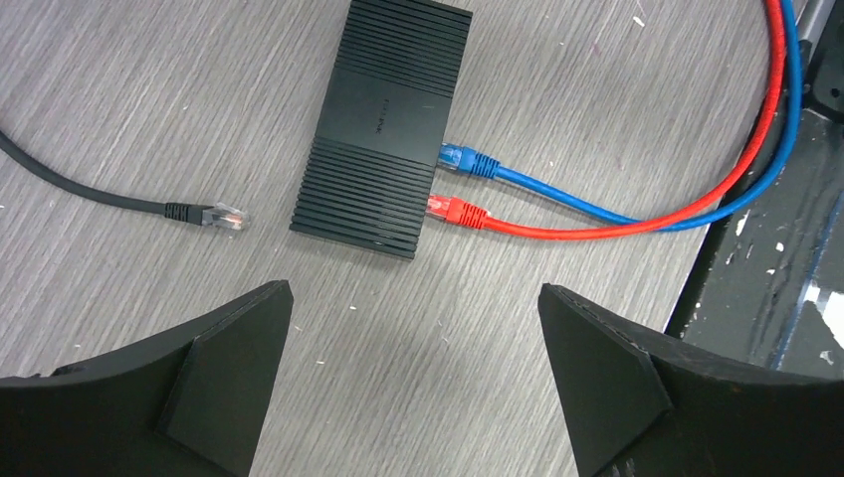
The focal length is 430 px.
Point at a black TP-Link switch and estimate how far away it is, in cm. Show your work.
Position in the image: (364, 191)
Opposite edges: (322, 106), (443, 135)
Apparent span = √((443 − 322)² + (135 − 106)²) = 124 px
Real span ≈ 6.5 cm
Depth = focal length × real span / apparent span = 430 × 6.5 / 124 = 22.5 cm
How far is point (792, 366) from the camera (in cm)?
25.8
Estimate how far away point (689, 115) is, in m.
0.269
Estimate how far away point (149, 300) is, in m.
0.232
